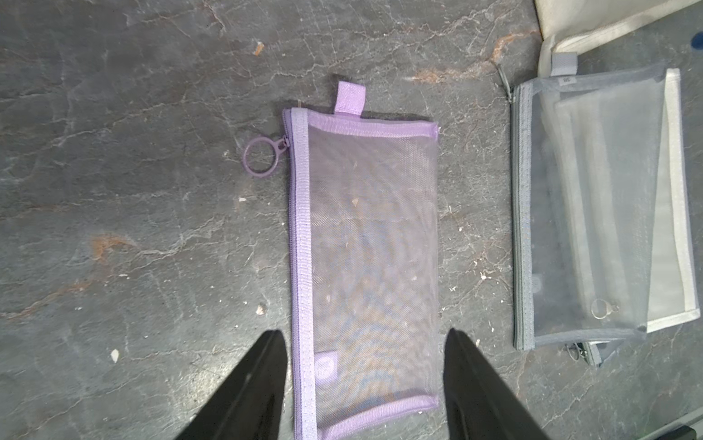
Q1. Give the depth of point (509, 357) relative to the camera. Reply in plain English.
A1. From the lens, point (509, 357) is about 281 mm away.

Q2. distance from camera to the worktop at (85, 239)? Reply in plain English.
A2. Looking through the camera, the worktop at (85, 239) is about 170 mm away.

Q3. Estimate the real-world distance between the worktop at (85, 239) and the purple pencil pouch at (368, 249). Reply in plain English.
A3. Between the worktop at (85, 239) and the purple pencil pouch at (368, 249), the distance is 169 mm.

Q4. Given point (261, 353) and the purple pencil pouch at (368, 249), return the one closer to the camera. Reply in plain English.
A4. Comparing point (261, 353) with the purple pencil pouch at (368, 249), the nearer to the camera is point (261, 353).

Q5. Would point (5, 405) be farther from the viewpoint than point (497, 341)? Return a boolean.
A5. false

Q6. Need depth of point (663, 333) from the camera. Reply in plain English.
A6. Point (663, 333) appears at a camera distance of 374 mm.

